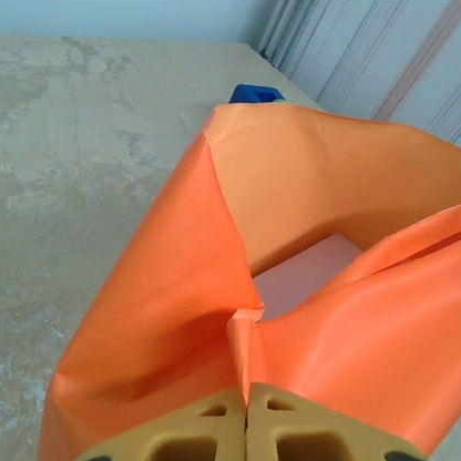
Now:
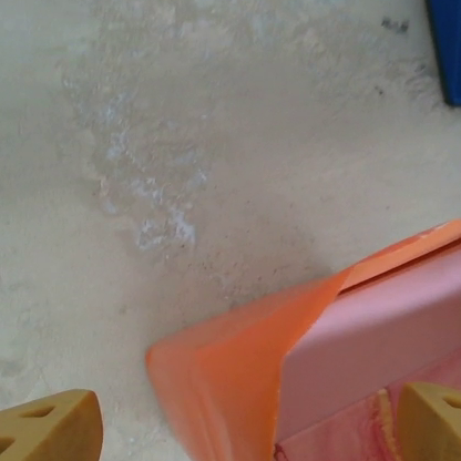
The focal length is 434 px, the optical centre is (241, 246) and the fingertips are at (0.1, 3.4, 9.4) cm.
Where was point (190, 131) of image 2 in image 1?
[33, 292]
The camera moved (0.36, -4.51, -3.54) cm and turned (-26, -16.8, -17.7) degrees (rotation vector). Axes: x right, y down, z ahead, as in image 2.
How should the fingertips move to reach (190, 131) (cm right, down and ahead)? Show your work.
Match in image 1: (33, 292)
Lens distortion: small
With the camera's turn undone = (33, 292) rotated by (26, 16.8, 17.7) degrees = (190, 48)
Disparity in y = 48 − 131 = -83 px
Pixels from centre = 48 − 246 = -198 px
Depth = (focal length × move down − pixels from centre × move ahead) ÷ disparity = (434 × (-4.51) − (-198) × (-3.54)) ÷ (-83) = (-1957.34 − 700.92) ÷ (-83) = -2658.26 ÷ (-83) = 32.0 cm
Right of the camera = (x − centre x) × depth ÷ focal length = (190 − 241) × 32.0 ÷ 434 = -3.8 cm
Down from the camera = (y − centre y) × depth ÷ focal length = (131 − 246) × 32.0 ÷ 434 = -8.5 cm
Offset = (right, down, depth) − fingertips = (-3.8, -8.5, 32.0) − (0.1, 3.4, 9.4) = (-3.9, -11.9, 22.6) cm
Would closing now pinch that exact spot? no
